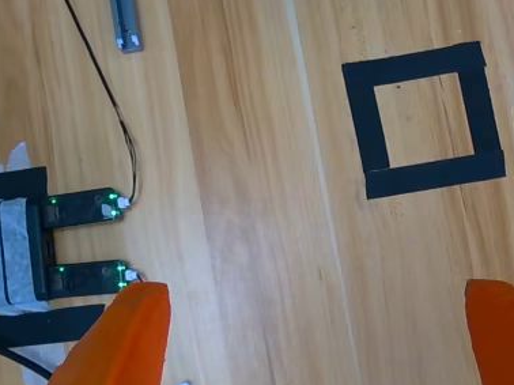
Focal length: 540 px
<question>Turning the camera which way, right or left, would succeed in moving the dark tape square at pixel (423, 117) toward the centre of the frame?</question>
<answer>Right.</answer>
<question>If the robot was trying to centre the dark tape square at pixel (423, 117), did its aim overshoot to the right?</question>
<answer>No.</answer>
